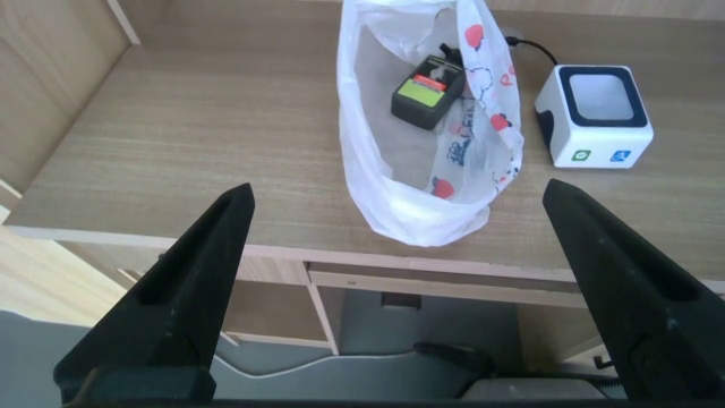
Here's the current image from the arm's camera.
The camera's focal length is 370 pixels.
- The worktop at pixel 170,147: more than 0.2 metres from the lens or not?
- yes
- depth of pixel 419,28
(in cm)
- Maybe 50.5 centimetres.
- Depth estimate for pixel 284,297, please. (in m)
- The depth is 0.980 metres.
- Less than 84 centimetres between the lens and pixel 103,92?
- yes
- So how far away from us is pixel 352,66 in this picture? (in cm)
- Maybe 37.8 centimetres.
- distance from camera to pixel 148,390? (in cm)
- 6.4 centimetres from the camera.
